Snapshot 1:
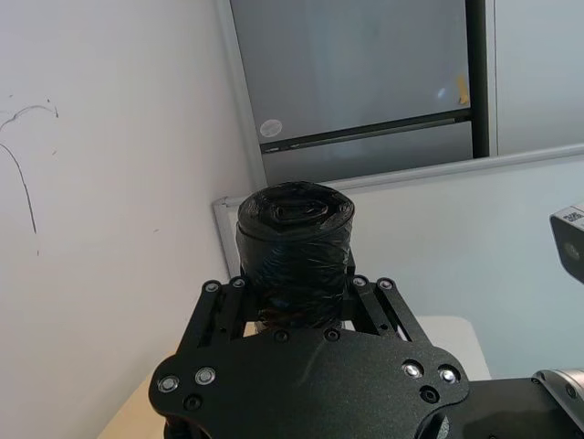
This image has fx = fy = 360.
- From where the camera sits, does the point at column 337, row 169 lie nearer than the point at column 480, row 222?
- No
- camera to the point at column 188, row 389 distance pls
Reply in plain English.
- The z-distance from the camera to the point at column 188, row 389 is 10.3 centimetres.
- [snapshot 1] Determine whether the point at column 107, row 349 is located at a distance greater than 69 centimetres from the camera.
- No
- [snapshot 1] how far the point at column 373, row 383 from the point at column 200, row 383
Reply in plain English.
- Straight-line distance, the point at column 373, row 383 to the point at column 200, row 383: 5.0 centimetres.
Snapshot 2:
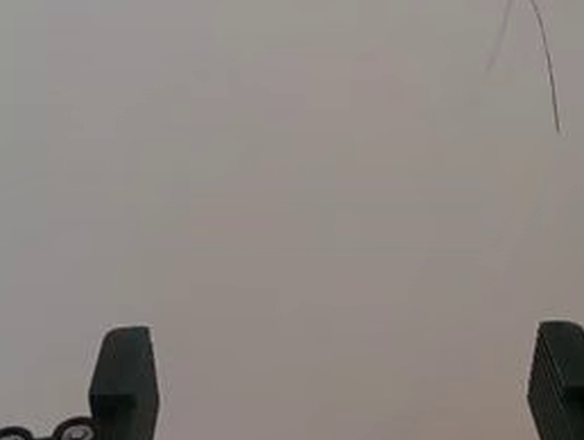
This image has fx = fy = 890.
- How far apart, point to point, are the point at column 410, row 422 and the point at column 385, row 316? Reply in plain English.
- The straight-line distance between the point at column 410, row 422 and the point at column 385, row 316 is 7.1 centimetres.
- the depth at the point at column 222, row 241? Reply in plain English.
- The camera sees the point at column 222, row 241 at a depth of 46.6 centimetres.
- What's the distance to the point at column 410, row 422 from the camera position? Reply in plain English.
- From the lens, the point at column 410, row 422 is about 55.0 centimetres away.
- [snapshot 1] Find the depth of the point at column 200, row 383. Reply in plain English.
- The point at column 200, row 383 is at a depth of 10.5 centimetres.
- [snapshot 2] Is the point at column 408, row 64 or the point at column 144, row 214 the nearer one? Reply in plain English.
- Comparing the point at column 408, row 64 with the point at column 144, row 214, the nearer to the camera is the point at column 144, row 214.
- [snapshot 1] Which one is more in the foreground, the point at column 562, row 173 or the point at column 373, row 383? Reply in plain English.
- The nearer to the camera, of the point at column 562, row 173 and the point at column 373, row 383, is the point at column 373, row 383.
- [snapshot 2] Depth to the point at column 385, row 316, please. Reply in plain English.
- The depth of the point at column 385, row 316 is 54.0 centimetres.
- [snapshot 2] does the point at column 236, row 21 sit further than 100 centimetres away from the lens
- No
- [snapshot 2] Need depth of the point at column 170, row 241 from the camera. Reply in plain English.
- Relative to the camera, the point at column 170, row 241 sits at a depth of 44.7 centimetres.
